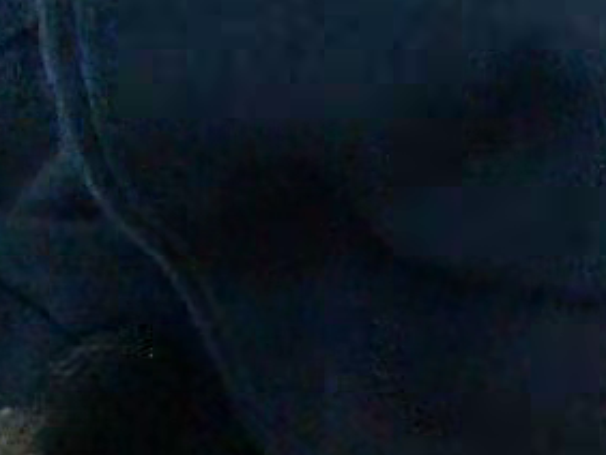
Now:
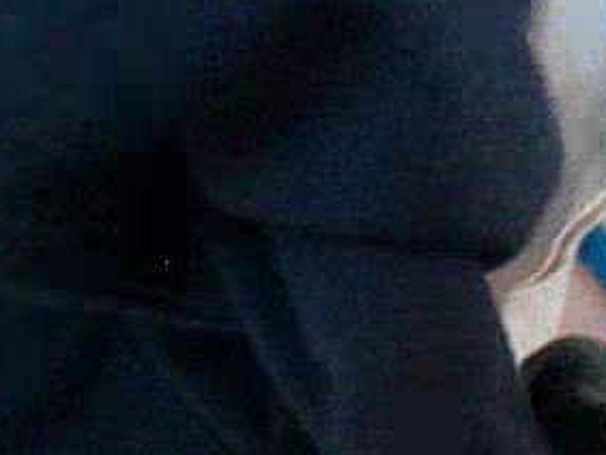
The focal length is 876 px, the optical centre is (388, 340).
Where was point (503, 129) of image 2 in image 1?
on the gripper
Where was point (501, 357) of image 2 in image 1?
on the gripper
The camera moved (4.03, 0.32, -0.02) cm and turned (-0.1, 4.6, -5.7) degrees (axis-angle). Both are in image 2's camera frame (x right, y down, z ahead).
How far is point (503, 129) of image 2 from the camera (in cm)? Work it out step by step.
In image 1: it moves with the camera, so can't triangulate
Depth ≈ 6.2 cm
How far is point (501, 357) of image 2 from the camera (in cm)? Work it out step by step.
In image 1: it moves with the camera, so can't triangulate
Depth ≈ 6.4 cm
